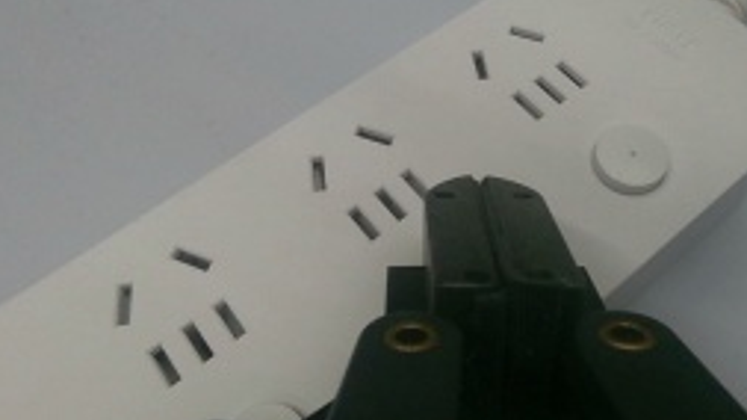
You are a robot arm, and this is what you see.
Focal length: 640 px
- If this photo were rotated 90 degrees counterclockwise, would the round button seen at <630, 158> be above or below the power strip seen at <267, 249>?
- above
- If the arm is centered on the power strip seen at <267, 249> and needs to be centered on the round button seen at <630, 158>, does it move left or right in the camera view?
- right
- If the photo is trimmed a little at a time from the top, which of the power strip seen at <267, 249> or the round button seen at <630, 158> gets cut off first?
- the round button
